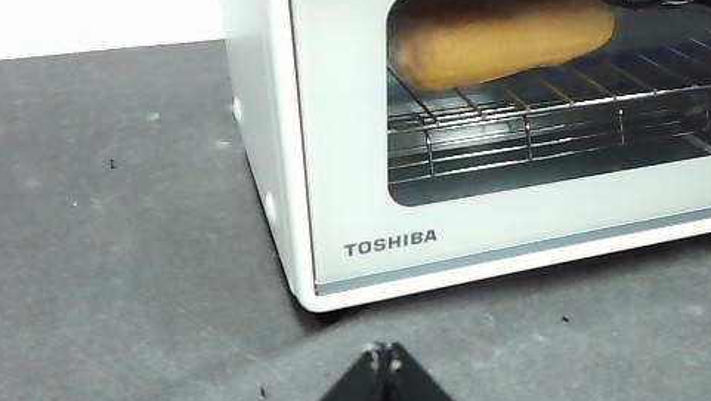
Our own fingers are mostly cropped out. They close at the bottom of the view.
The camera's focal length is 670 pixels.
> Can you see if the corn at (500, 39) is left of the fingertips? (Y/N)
N
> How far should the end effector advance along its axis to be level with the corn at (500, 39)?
18.9 cm
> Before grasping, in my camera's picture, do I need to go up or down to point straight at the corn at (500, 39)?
Up
